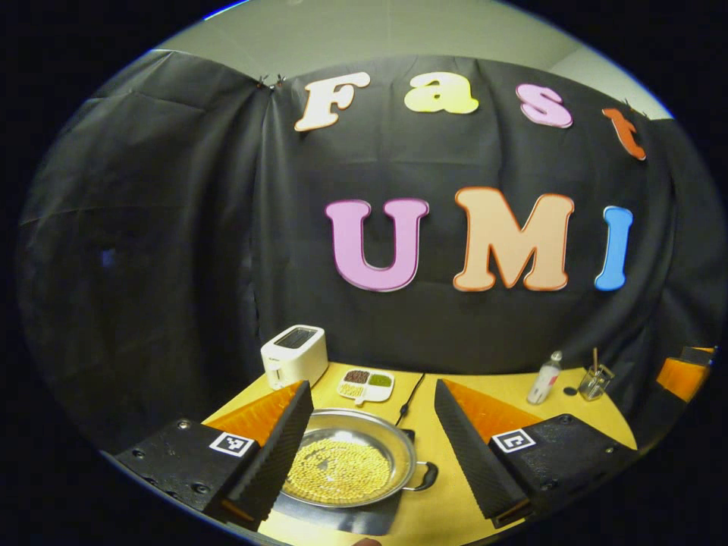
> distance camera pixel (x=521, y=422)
3.0 in
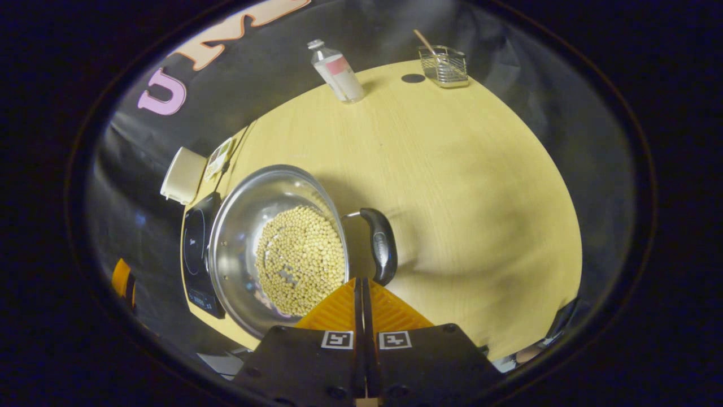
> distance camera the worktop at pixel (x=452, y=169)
8.6 in
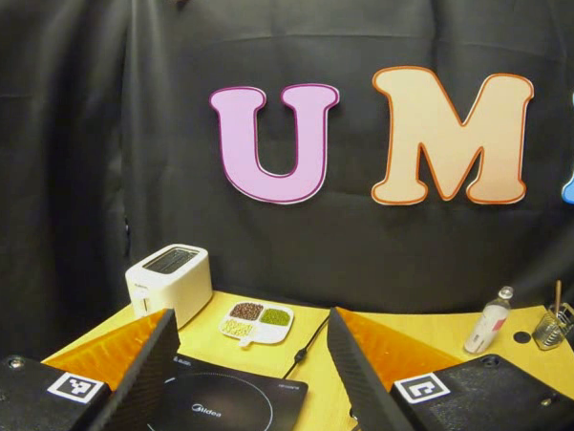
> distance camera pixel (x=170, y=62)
27.4 in
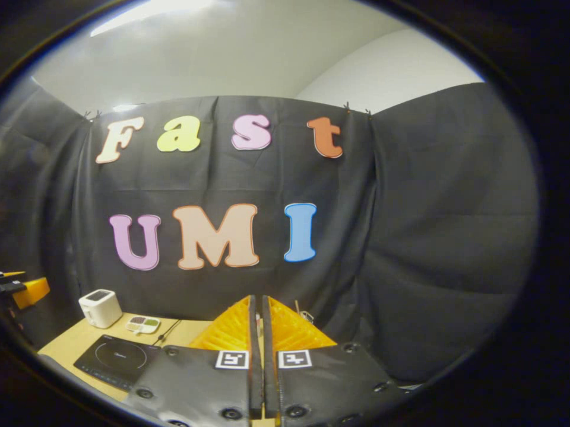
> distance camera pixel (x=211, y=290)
31.0 in
